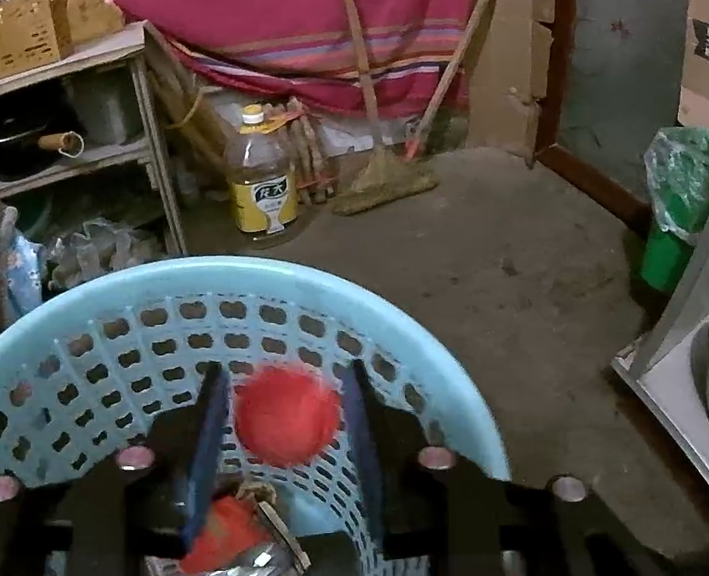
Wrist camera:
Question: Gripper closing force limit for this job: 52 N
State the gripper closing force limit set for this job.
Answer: The gripper closing force limit is 52 N.

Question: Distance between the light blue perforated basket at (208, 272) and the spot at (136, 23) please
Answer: roughly 86.0 cm

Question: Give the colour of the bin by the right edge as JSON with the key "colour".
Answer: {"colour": "green"}

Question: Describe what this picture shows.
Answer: A gripper is over a light blue plastic basket with a blurred red round object between its fingers, in a room with a bottle, brooms, shelves and a bin.

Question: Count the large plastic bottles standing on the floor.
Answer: There is one large plastic bottle on the floor.

